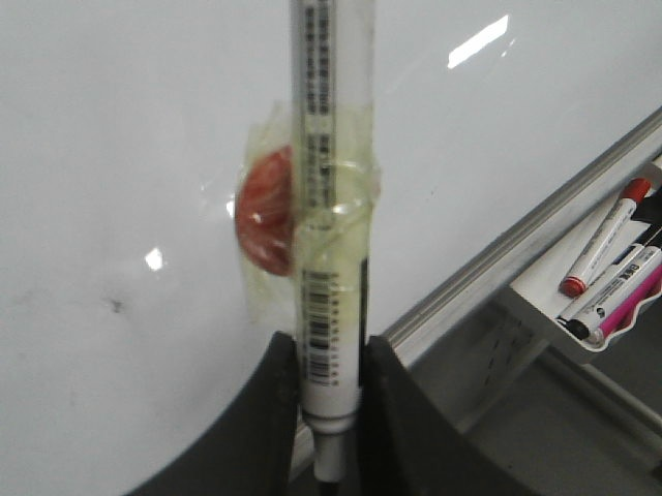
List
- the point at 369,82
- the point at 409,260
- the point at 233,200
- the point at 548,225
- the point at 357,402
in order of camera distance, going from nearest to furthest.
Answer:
1. the point at 369,82
2. the point at 357,402
3. the point at 233,200
4. the point at 409,260
5. the point at 548,225

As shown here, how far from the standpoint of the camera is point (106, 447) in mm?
160

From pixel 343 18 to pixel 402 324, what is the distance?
0.150 metres

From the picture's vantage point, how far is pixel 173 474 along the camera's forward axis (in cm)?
6.4

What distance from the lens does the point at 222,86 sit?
0.175 metres

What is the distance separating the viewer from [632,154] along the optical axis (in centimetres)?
26.1

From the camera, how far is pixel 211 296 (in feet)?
0.568

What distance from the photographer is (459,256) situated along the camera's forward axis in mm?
216

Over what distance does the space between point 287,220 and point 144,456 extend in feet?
0.383

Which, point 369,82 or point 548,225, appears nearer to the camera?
point 369,82

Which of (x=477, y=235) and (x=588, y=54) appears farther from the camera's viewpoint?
(x=588, y=54)

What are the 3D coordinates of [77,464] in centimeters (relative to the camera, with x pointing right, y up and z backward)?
(-7.8, -7.2, -15.7)

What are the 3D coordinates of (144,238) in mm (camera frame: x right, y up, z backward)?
(-60, -3, -165)

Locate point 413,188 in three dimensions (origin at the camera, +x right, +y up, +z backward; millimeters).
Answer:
(33, 16, -206)

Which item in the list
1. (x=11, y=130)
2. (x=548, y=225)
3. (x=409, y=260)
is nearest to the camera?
(x=11, y=130)

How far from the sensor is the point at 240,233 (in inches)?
3.83

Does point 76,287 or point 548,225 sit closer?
point 76,287

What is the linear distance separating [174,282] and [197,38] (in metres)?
0.082

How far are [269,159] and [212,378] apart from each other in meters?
0.104

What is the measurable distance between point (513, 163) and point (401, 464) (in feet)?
0.611

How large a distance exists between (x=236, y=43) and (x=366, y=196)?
0.118 metres

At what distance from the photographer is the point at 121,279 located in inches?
6.38

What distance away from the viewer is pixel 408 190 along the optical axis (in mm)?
205
